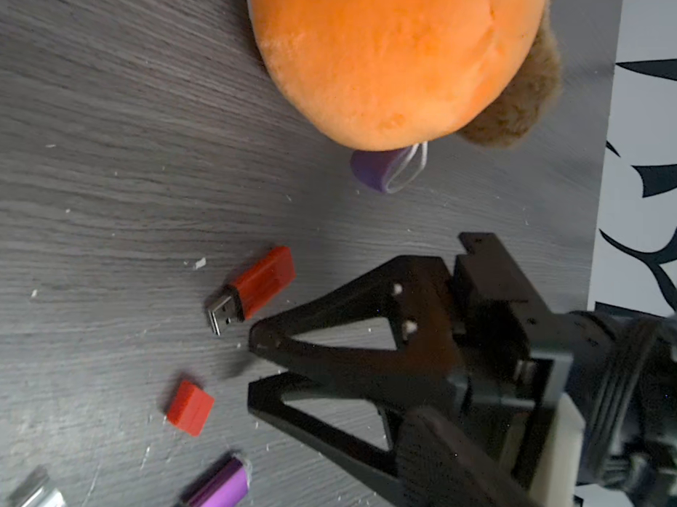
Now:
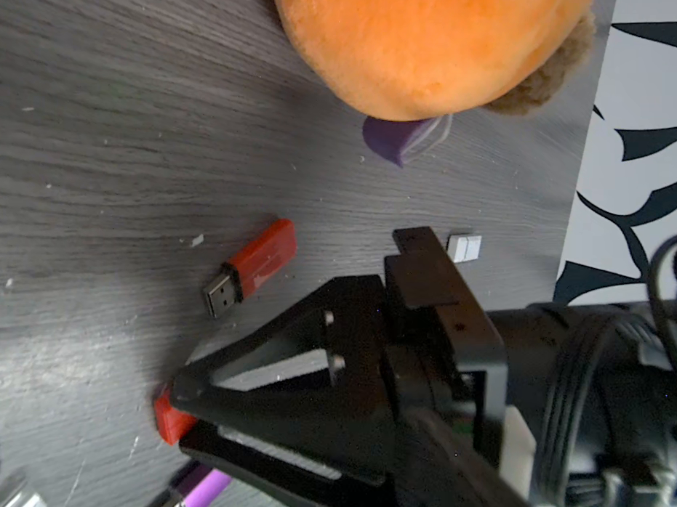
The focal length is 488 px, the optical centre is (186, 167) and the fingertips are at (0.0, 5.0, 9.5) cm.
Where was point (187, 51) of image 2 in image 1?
[186, 96]
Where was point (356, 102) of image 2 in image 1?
[335, 135]
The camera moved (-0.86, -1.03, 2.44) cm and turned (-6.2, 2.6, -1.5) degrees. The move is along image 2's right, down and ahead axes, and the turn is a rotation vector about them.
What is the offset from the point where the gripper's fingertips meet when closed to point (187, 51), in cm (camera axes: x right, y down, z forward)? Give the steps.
Match in image 1: (186, 96)
Lens distortion: small
With the camera's turn undone = (186, 96) rotated by (6.2, -2.6, 1.5) degrees = (166, 41)
Shift in x = 166 − 187 = -21 px
Pixels from centre = 166 − 186 = -20 px
Depth = (focal length × move right − pixels from centre × move ahead) ÷ shift = (488 × (-0.86) − (-20) × 2.44) ÷ (-21) = (-419.68 − (-48.8)) ÷ (-21) = -370.88 ÷ (-21) = 17.7 cm
Right of the camera ≈ 0.1 cm
Down from the camera ≈ -3.9 cm
Offset = (right, down, depth) − fingertips = (0.1, -3.9, 17.7) − (0.0, 5.0, 9.5) = (0.1, -8.9, 8.2) cm
Would the fingertips close on that exact spot? no
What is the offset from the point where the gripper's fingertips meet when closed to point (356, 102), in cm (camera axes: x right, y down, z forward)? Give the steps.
Match in image 1: (335, 135)
Lens distortion: small
With the camera's turn undone = (335, 135) rotated by (6.2, -2.6, 1.5) degrees = (314, 86)
Shift in x = 314 − 356 = -42 px
Pixels from centre = 314 − 186 = 128 px
Depth = (focal length × move right − pixels from centre × move ahead) ÷ shift = (488 × (-0.86) − 128 × 2.44) ÷ (-42) = (-419.68 − 312.32) ÷ (-42) = -732 ÷ (-42) = 17.4 cm
Right of the camera = (x − centre x) × depth ÷ focal length = (356 − 186) × 17.4 ÷ 488 = 6.1 cm
Down from the camera = (y − centre y) × depth ÷ focal length = (102 − 167) × 17.4 ÷ 488 = -2.3 cm
Offset = (right, down, depth) − fingertips = (6.1, -2.3, 17.4) − (0.0, 5.0, 9.5) = (6.1, -7.3, 7.9) cm
Would the fingertips close on that exact spot? no
